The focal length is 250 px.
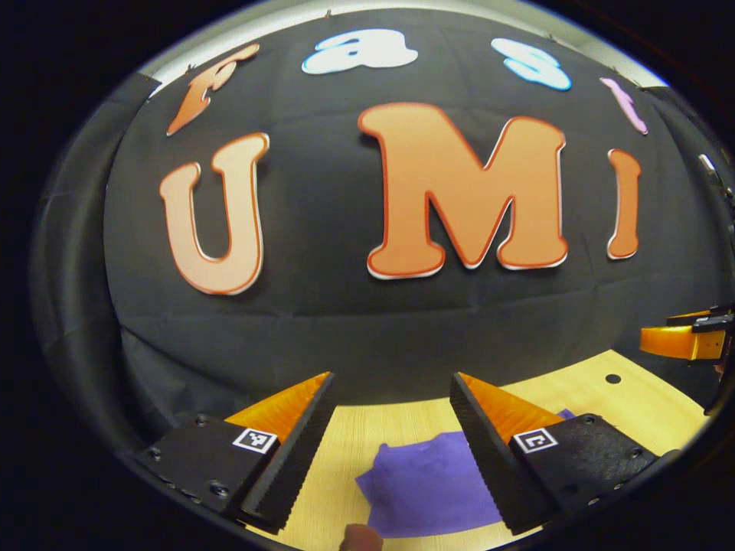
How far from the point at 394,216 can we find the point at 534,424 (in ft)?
0.996

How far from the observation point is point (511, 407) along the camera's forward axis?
0.086 meters

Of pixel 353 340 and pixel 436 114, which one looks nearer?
pixel 436 114

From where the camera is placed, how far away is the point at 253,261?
1.116 feet

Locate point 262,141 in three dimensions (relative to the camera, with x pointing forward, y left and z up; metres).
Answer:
(0.274, 0.154, 0.211)

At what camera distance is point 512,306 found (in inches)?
14.97

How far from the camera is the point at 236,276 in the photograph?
353mm

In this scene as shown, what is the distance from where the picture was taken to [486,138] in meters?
0.270

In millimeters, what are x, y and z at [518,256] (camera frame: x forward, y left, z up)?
(330, -235, 35)

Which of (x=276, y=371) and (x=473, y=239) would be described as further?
(x=276, y=371)

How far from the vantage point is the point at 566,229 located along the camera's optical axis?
0.976 ft

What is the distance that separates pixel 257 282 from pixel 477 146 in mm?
401

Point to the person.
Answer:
[360, 538]

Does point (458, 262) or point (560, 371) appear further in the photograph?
point (560, 371)

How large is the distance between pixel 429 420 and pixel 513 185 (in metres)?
0.561

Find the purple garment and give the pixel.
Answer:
[428,486]

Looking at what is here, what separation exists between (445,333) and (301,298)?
258 millimetres

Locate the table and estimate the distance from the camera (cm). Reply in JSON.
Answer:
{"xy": [393, 417], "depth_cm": 48.7}

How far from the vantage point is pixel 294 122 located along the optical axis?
260 millimetres

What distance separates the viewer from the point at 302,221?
0.320 m
